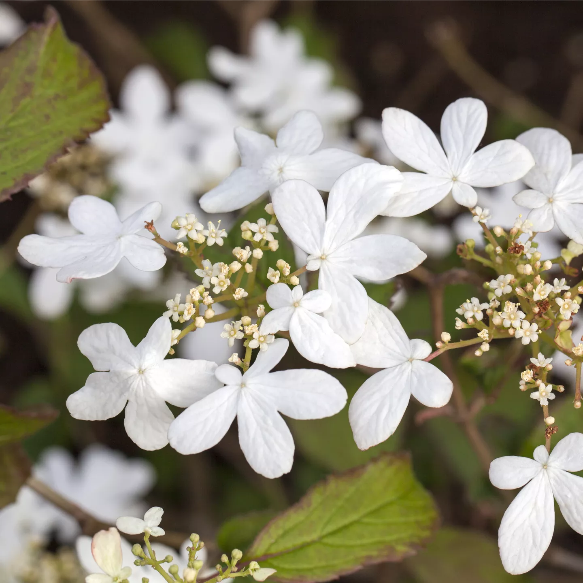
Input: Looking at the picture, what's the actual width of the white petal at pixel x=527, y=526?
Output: 0.011 m
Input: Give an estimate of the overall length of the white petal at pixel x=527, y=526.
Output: 0.023 m
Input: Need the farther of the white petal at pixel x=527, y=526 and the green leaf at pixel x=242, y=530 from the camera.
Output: The green leaf
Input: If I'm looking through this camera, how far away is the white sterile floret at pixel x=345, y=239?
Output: 0.219 m
